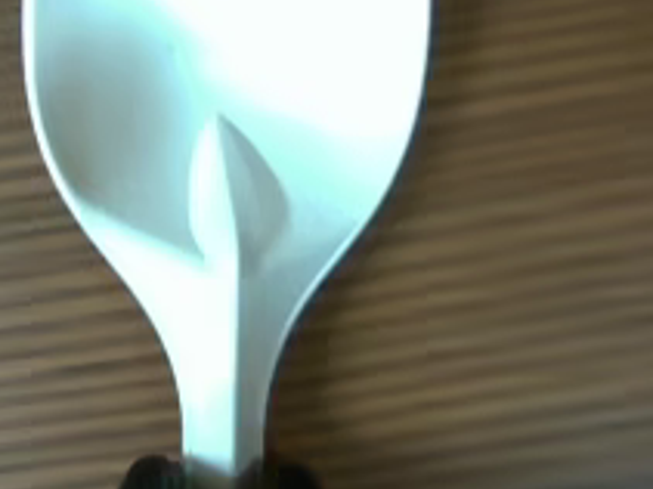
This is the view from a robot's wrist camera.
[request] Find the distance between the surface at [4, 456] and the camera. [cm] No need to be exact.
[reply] Close to 10 cm.
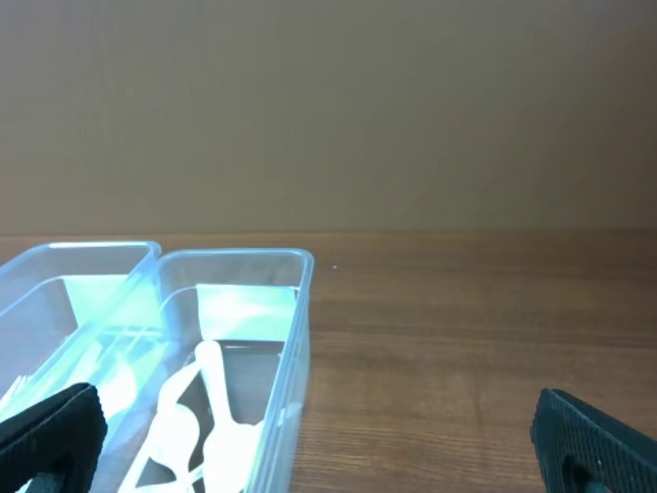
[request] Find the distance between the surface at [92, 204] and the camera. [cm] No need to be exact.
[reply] Close to 65 cm.
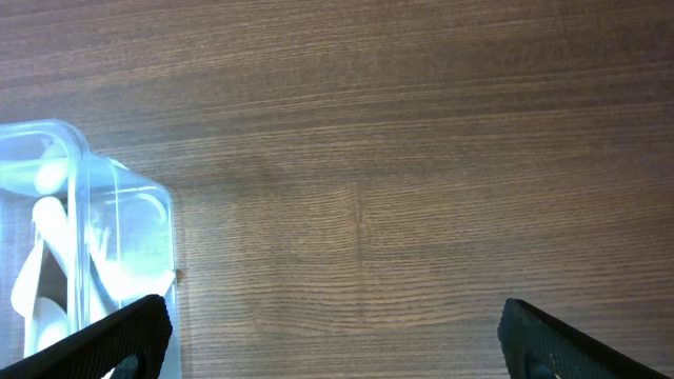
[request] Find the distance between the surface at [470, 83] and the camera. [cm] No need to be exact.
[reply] Close to 25 cm.
